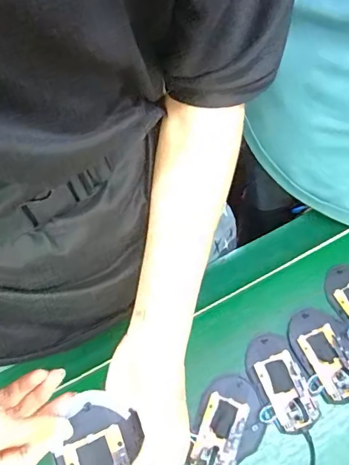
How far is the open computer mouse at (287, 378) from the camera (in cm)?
50.5
